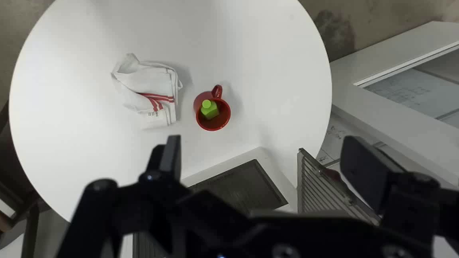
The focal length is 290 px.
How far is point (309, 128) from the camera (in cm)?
92.7
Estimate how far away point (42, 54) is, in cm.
71.5
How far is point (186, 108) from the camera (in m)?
0.838
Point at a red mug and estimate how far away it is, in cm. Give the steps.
Position in the image: (214, 124)
Edges: (204, 92), (219, 129)
Size in pixels = √((219 - 204)² + (129 - 92)²) = 40 px
Actual size ≈ 11.3 cm
Distance = focal length · actual size / size in pixels = 290 · 11.3 / 40 = 81.9 cm
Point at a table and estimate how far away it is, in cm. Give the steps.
Position in the image: (267, 51)
Edges: (11, 98), (331, 85)
Size in pixels = √((331 - 11)² + (98 - 85)²) = 320 px
Actual size ≈ 87.3 cm
Distance = focal length · actual size / size in pixels = 290 · 87.3 / 320 = 79.1 cm
